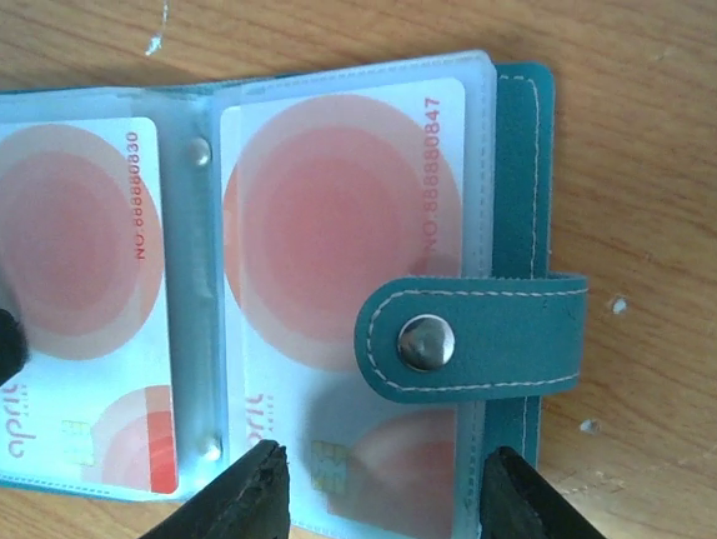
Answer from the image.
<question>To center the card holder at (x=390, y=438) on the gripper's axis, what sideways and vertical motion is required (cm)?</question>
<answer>left by 0.0 / up by 0.5</answer>
